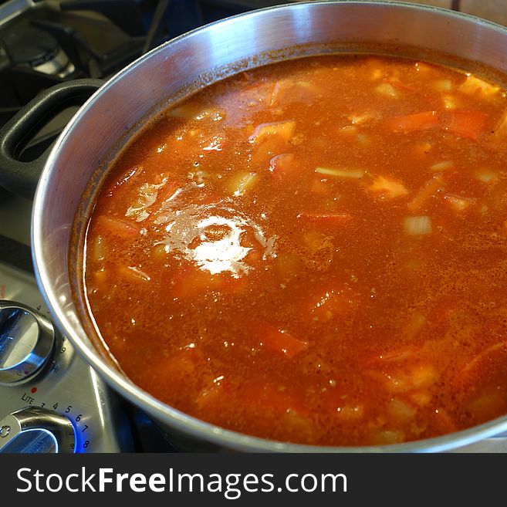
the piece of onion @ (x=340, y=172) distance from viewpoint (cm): 40.7
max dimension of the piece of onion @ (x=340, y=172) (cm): 2.7
